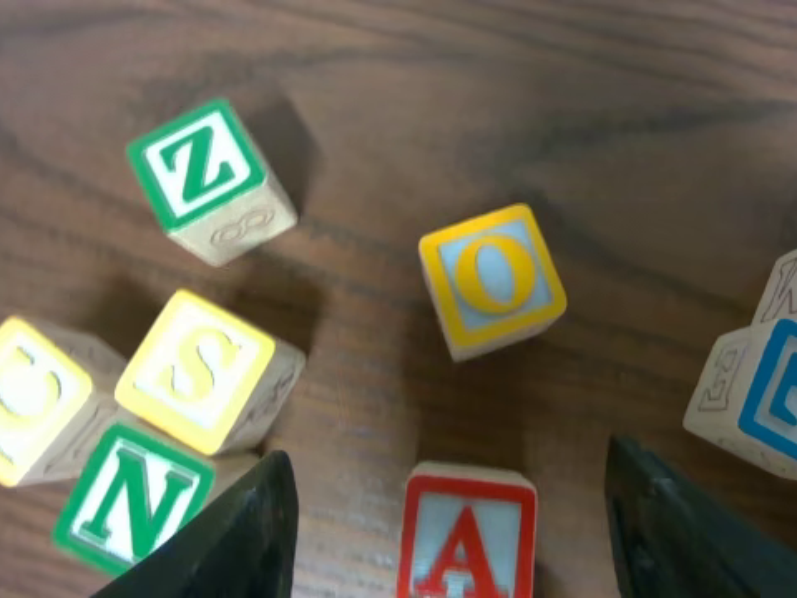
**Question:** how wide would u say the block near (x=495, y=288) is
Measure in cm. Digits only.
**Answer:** 3.0

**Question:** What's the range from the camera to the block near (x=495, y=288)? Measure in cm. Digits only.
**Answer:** 13.0

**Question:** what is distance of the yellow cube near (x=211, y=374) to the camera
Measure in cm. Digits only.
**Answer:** 12.7

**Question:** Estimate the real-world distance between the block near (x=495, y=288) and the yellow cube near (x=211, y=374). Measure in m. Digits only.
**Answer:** 0.071

